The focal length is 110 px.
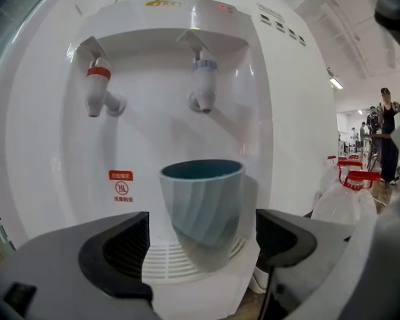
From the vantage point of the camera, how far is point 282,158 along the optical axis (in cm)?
29.5

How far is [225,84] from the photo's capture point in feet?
0.467

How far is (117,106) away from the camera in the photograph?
12.3 centimetres

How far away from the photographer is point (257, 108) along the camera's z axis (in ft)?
0.452

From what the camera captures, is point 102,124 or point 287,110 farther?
point 287,110

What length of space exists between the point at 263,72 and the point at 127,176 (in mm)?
238

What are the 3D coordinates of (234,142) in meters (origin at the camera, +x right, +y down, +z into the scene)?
(0.049, -0.026, 0.158)

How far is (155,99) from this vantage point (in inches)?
5.21

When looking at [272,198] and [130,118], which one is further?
[272,198]

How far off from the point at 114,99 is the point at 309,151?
0.561 m

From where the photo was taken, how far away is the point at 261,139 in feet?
0.535

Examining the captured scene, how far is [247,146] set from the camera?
0.163 meters

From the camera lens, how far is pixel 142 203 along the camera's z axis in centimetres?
14.4

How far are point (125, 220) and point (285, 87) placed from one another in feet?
1.730

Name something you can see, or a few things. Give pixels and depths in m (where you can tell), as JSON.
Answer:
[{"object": "blue tap", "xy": [204, 90], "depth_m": 0.092}, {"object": "cup", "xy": [202, 203]}, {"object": "drip tray", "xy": [154, 266]}]

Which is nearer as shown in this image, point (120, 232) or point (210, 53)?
point (120, 232)

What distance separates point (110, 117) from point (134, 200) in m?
0.117

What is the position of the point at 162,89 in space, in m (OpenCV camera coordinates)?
(-0.051, -0.094, 0.132)
